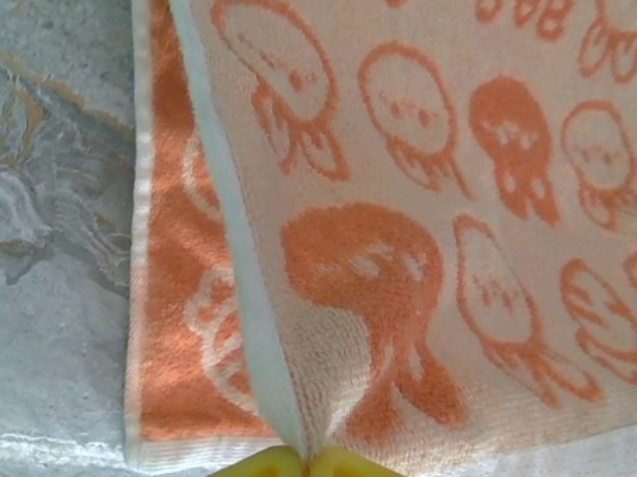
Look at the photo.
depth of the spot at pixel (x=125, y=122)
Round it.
8 inches

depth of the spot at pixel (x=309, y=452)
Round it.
3 inches

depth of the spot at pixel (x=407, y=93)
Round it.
8 inches

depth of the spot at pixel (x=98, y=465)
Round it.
8 inches

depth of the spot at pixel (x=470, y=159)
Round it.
9 inches

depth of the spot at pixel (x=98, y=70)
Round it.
7 inches

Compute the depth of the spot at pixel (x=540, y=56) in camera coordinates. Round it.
10 inches

